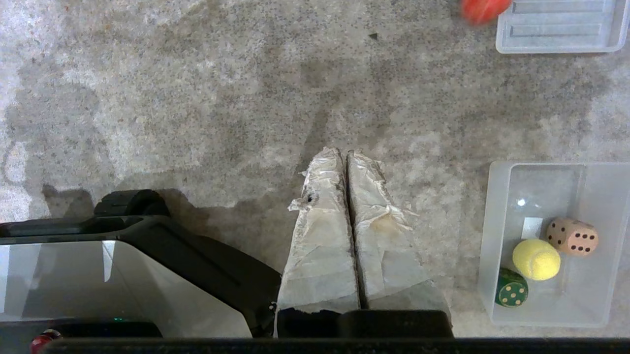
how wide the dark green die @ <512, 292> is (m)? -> Somewhere near 0.052 metres.
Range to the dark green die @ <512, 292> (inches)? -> Somewhere near 20.8 inches.
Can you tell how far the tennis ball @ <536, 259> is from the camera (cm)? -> The camera is 51.3 centimetres from the tennis ball @ <536, 259>.
